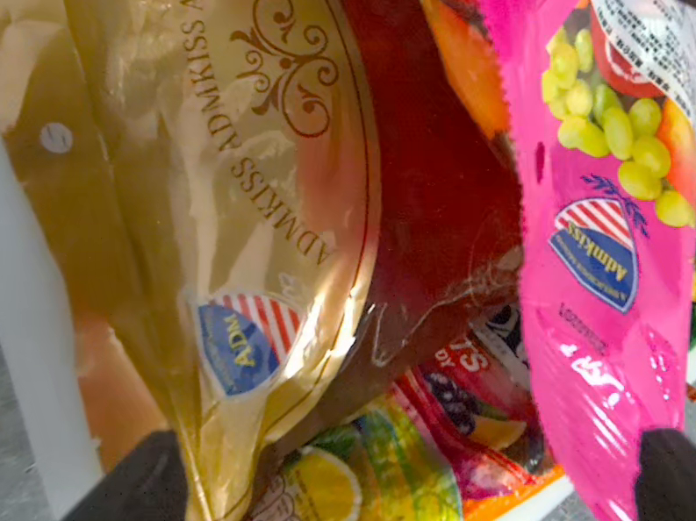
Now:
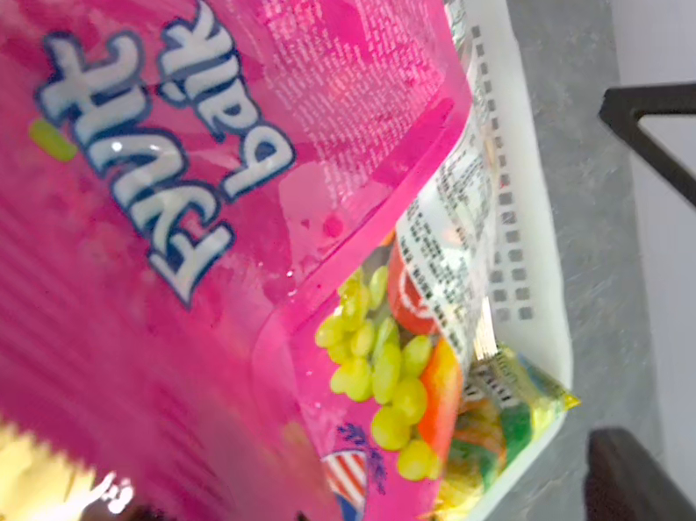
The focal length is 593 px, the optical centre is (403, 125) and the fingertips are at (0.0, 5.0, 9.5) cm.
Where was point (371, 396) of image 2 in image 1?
[610, 153]
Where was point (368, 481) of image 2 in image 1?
[630, 226]
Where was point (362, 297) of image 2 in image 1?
[570, 57]
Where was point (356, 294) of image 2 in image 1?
[563, 53]
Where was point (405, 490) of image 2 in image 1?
[669, 235]
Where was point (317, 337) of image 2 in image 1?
[541, 89]
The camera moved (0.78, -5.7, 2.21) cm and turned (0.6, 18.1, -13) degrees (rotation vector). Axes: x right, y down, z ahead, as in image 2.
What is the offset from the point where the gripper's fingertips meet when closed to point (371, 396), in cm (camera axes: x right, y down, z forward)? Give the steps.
In image 1: (610, 153)
Lens distortion: small
Without the rotation = (610, 153) rotated by (-0.6, -18.1, 13) degrees = (405, 180)
Disparity in y = 180 - 396 = -216 px
Pixels from centre = 180 - 125 = 55 px
Depth = (focal length * move down - pixels from centre * move ahead) / disparity = (593 * (-5.7) - 55 * 2.21) / (-216) = (-3380.1 - 121.55) / (-216) = -3501.65 / (-216) = 16.2 cm
Right of the camera: about -0.9 cm
Down from the camera: about 7.0 cm
From the fingertips = (right, down, depth) - fingertips = (-0.9, 7.0, 16.2) - (0.0, 5.0, 9.5) = (-0.9, 2.0, 6.7) cm
Between the fingers? no
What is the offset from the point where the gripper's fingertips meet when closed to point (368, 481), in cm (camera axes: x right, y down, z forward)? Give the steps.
In image 1: (630, 226)
Lens distortion: small
Without the rotation = (630, 226) rotated by (-0.6, -18.1, 13) degrees = (407, 251)
Disparity in y = 251 - 481 = -230 px
Pixels from centre = 251 - 125 = 126 px
Depth = (focal length * move down - pixels from centre * move ahead) / disparity = (593 * (-5.7) - 126 * 2.21) / (-230) = (-3380.1 - 278.46) / (-230) = -3658.56 / (-230) = 15.9 cm
Right of the camera: about -0.9 cm
Down from the camera: about 9.0 cm
From the fingertips = (right, down, depth) - fingertips = (-0.9, 9.0, 15.9) - (0.0, 5.0, 9.5) = (-0.9, 4.0, 6.4) cm
Between the fingers? no
